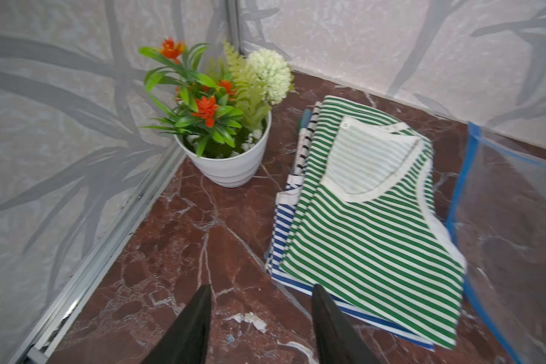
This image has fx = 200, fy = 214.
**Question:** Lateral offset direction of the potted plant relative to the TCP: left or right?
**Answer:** left

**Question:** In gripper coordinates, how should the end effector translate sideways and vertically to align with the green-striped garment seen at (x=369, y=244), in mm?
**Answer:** right: 140 millimeters, then down: 98 millimeters

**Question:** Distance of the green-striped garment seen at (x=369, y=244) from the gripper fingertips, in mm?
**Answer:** ~219 millimeters

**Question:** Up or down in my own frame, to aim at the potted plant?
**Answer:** up

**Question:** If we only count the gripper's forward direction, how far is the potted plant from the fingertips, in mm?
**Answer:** ~172 millimeters

